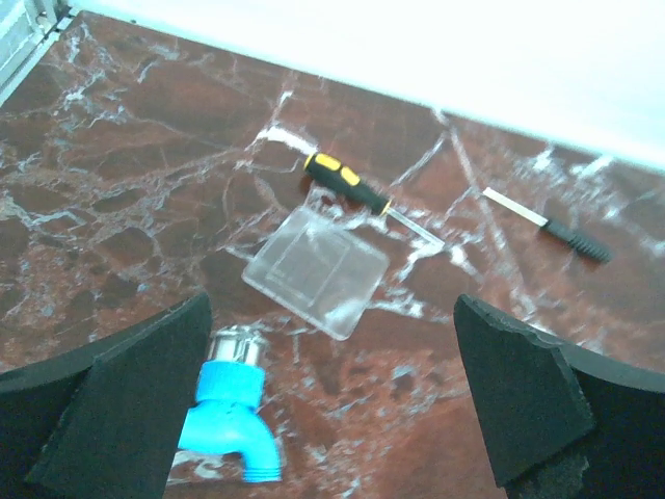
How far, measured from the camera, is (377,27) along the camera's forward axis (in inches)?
17.45

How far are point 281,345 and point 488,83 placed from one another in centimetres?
40.7

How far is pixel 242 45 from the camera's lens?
45.1 cm

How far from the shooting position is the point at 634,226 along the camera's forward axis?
18.63 inches

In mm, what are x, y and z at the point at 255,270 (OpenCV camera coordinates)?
(-55, 14, 287)

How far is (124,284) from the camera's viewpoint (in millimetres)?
277

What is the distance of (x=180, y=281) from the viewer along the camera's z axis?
28.9cm

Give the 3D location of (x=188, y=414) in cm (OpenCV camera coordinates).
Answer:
(-8.0, 9.0, 22.3)

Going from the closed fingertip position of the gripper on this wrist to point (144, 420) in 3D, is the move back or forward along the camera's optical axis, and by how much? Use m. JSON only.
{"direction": "back", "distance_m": 0.050}

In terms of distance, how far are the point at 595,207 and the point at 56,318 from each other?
0.539 meters

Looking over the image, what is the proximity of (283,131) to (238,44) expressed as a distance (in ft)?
0.452

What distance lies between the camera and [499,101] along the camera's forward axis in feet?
1.661

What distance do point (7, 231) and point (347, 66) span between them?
1.217ft

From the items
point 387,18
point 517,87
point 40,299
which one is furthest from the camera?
point 517,87

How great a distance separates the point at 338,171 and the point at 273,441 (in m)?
0.220

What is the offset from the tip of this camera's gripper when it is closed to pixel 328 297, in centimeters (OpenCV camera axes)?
(0.3, 1.6, 14.8)

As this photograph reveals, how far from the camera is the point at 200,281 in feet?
0.960

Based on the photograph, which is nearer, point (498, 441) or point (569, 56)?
point (498, 441)

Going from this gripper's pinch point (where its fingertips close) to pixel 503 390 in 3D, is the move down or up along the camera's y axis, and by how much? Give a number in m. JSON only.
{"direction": "down", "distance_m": 0.019}

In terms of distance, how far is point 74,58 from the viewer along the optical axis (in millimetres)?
375

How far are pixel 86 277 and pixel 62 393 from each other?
23.6 cm

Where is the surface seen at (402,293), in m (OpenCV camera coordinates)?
(0.056, 0.035, 0.334)

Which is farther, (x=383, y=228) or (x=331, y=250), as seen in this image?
(x=383, y=228)

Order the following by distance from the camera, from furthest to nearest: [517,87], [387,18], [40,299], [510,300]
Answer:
[517,87] → [387,18] → [510,300] → [40,299]

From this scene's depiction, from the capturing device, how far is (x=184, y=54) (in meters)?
0.417

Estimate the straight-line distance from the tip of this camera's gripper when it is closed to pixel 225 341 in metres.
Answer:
0.116

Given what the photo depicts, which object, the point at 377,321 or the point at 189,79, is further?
the point at 189,79
